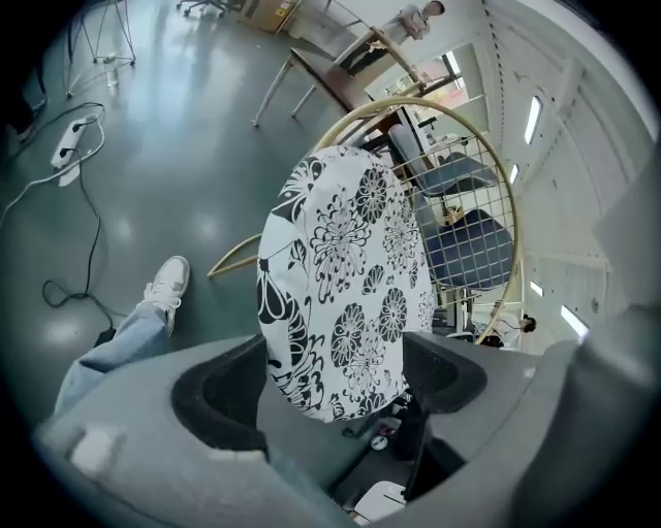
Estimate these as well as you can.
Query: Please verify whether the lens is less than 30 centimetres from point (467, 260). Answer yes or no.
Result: no
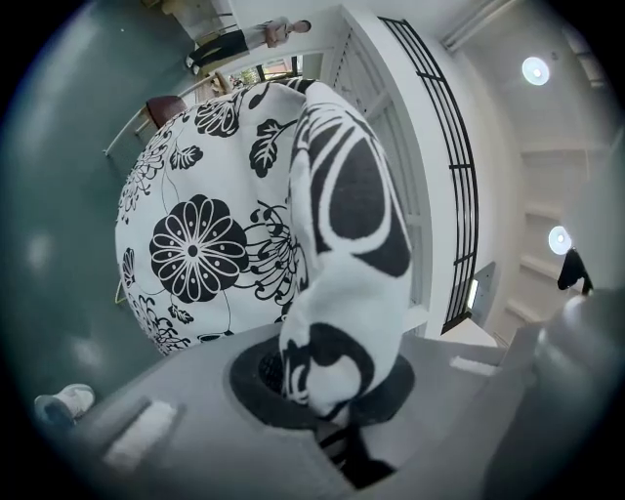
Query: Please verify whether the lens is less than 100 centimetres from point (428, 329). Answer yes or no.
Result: no
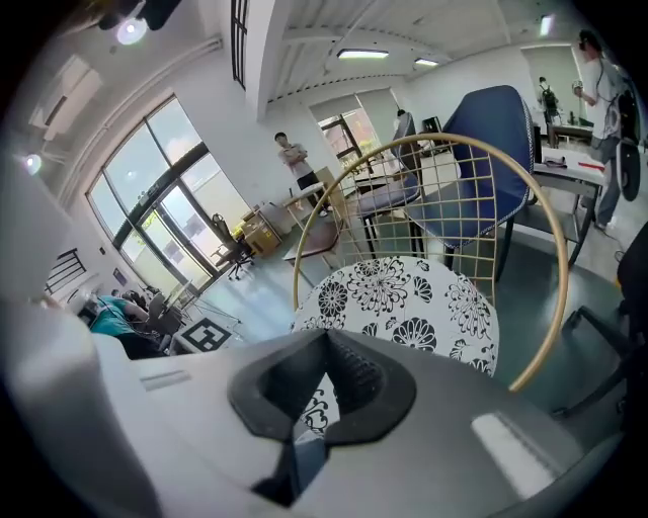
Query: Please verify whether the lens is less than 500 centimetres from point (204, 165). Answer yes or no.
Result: yes
